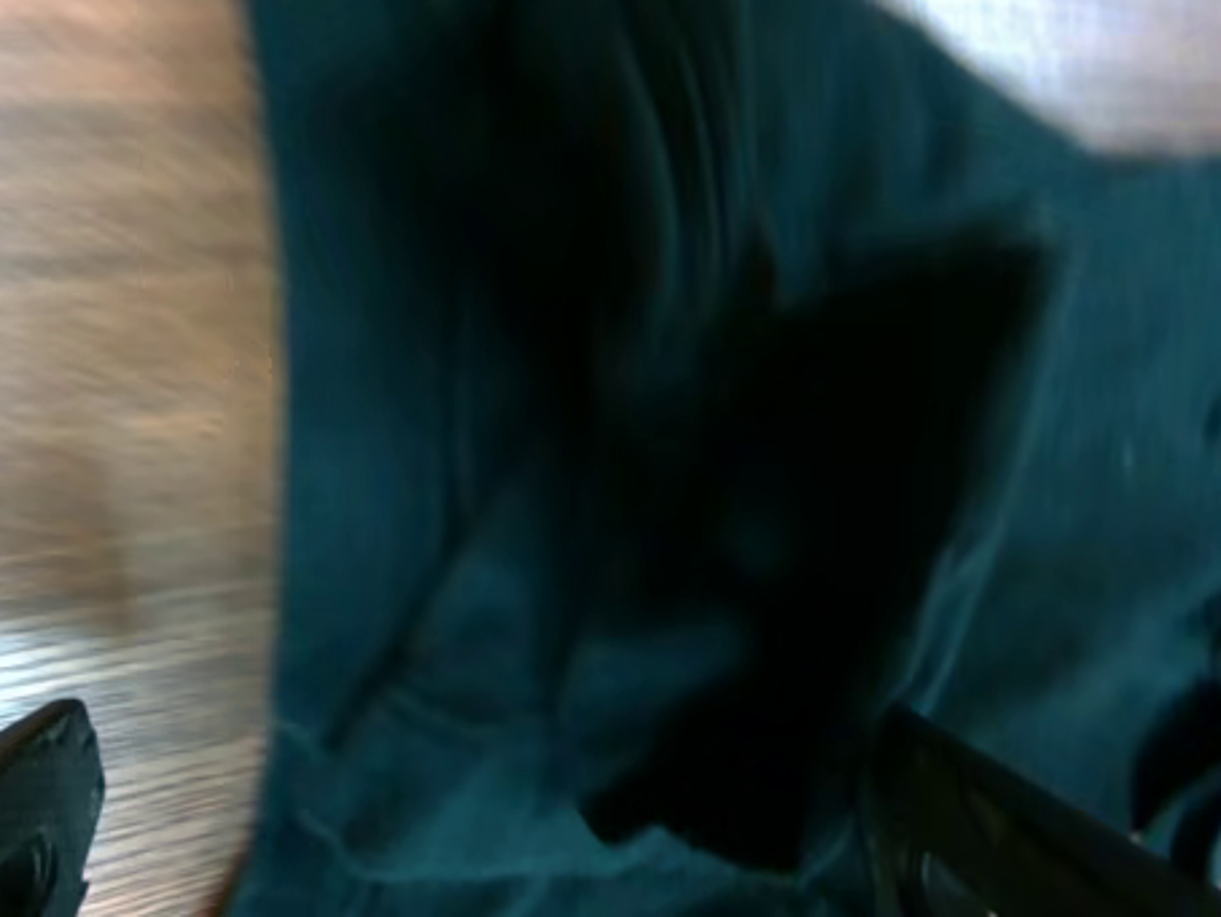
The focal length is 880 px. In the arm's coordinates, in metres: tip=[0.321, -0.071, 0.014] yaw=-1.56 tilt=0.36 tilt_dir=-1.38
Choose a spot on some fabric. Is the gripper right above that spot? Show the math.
Fabric: pixel (818, 415)
Spot straight below the gripper: (413, 623)
Error right in the picture ≈ 0.060 m
Error up in the picture ≈ 0.023 m
Picture right, in the arm's axes = (cos(yaw), sin(yaw)) = (cos(-1.56), sin(-1.56)) = (0.011, -1.000)
Picture up, in the arm's axes = (-sin(yaw), cos(yaw)) = (1.000, 0.011)
Move = error right × picture right + error up × picture up = 0.060 × (0.011, -1.000) + 0.023 × (1.000, 0.011) = (0.024, -0.060) m
Target = tip + move = (0.321, -0.071) + (0.024, -0.060) = (0.345, -0.131) m
Length of the move = √(0.024² + (-0.060)²) = 0.065 m
Lined up (within 0.02 m)? 0.065 ≥ 0.02, so no
